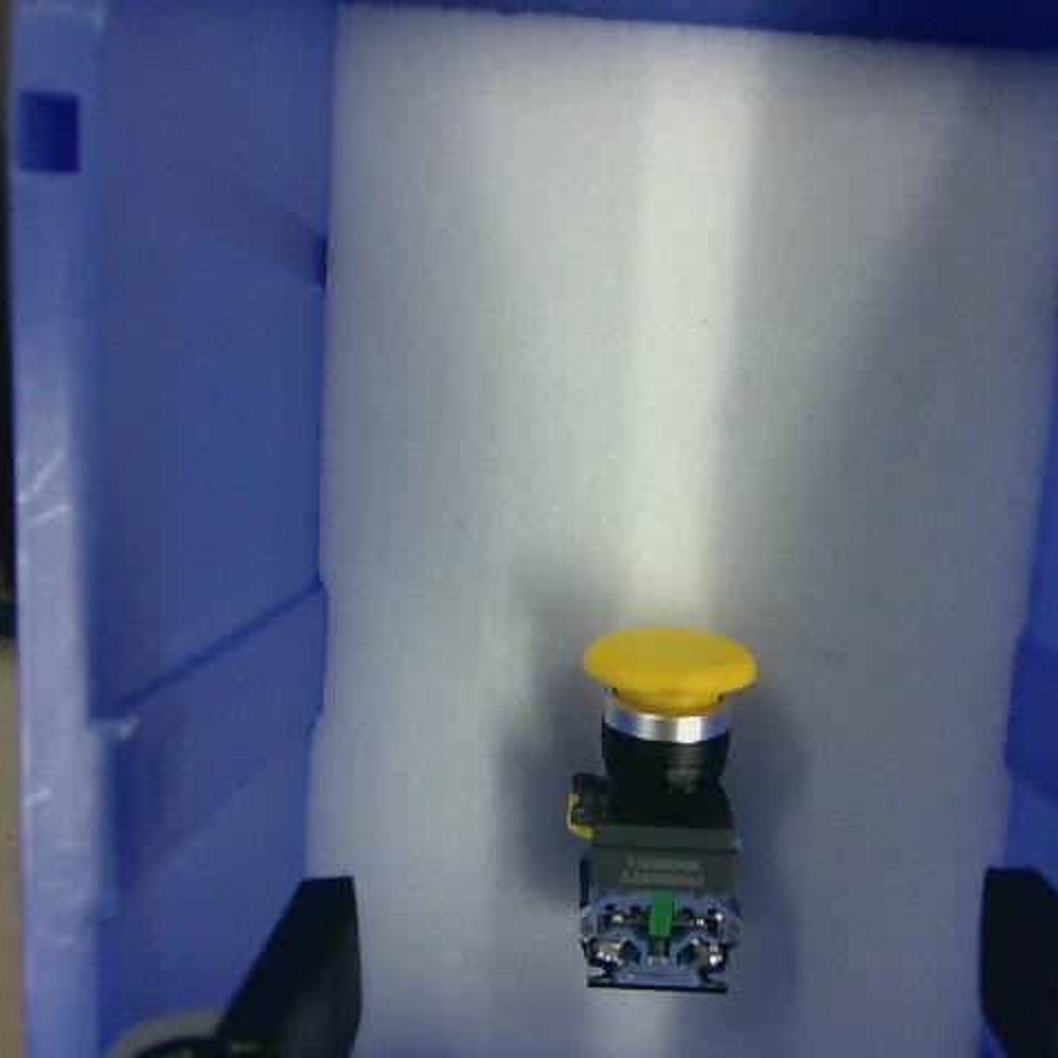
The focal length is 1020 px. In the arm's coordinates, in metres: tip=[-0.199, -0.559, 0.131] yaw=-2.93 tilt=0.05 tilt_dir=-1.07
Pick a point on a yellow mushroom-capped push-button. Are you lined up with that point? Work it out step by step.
Yellow mushroom-capped push-button: pixel (660, 671)
Where the gripper would land: (649, 780)
Error right in the image ≈ 0.002 m
Error up in the image ≈ 0.024 m
Image right, in the arm's axes = (cos(yaw), sin(yaw)) = (cos(-2.93), sin(-2.93)) = (-0.978, -0.210)
Image up, in the arm's axes = (-sin(yaw), cos(yaw)) = (0.210, -0.978)
Move = error right · image right + error up · image up = 0.002 · (-0.978, -0.210) + 0.024 · (0.210, -0.978) = (0.003, -0.024) m
Goal = tip + move = (-0.199, -0.559) + (0.003, -0.024) = (-0.196, -0.583) m
Distance to move = √(0.003² + (-0.024)²) = 0.024 m
Lined up (within 0.02 m)? 0.024 ≥ 0.02, so no
